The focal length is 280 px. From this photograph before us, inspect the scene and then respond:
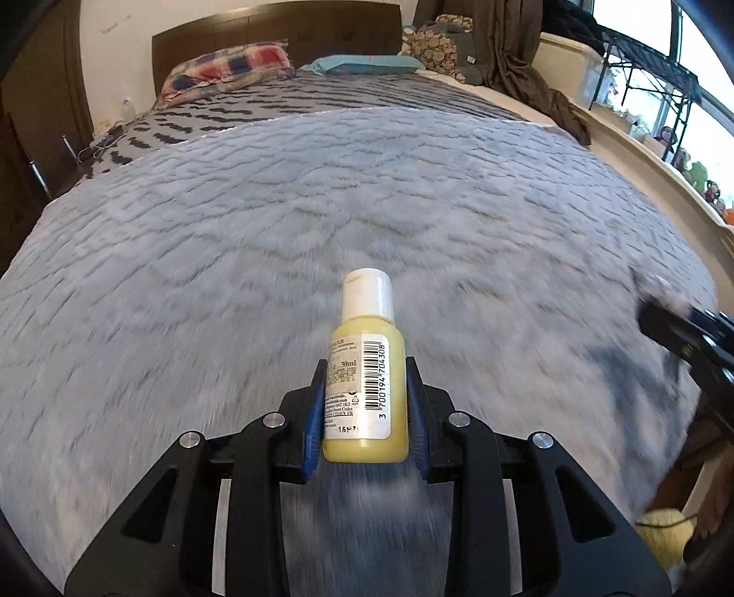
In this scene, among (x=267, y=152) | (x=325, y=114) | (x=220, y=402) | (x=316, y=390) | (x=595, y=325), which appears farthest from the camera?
(x=325, y=114)

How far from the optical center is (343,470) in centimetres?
11.4

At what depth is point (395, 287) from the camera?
18.7cm

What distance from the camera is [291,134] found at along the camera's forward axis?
379 millimetres

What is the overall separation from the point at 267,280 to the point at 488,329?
0.150 meters

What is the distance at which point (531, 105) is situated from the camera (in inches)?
33.12

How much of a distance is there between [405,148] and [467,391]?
0.319 metres

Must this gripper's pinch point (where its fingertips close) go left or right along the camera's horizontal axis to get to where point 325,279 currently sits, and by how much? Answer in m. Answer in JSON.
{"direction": "left", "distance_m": 0.028}

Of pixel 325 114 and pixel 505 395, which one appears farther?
pixel 325 114

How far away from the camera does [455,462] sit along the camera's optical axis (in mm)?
62

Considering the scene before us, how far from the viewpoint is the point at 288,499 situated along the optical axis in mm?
103

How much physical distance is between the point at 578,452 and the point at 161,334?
27.0cm

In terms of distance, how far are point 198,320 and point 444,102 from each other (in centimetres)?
88.4

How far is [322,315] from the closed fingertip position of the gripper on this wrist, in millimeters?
54

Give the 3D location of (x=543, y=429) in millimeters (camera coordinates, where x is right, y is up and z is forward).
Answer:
(97, -73, 122)

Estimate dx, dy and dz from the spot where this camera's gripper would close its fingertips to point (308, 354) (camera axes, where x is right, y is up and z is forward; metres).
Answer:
(-0.033, 0.002, 0.024)

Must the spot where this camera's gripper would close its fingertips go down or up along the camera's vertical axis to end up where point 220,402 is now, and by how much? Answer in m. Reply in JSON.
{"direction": "down", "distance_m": 0.023}

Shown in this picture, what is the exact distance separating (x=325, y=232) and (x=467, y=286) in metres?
0.117

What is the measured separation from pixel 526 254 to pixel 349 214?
0.157 meters

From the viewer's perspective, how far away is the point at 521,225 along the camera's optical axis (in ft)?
0.784

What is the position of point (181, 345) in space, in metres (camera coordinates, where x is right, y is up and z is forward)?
(-0.118, -0.031, 0.149)

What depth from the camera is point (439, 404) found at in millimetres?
84

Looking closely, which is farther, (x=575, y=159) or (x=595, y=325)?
(x=575, y=159)

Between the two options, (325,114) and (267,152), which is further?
(325,114)

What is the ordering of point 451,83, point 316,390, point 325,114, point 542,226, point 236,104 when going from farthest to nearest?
point 451,83 > point 236,104 > point 325,114 > point 542,226 > point 316,390

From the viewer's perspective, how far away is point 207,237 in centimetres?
21.7

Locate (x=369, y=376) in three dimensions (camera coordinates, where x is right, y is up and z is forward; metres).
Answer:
(0.001, -0.027, 0.093)
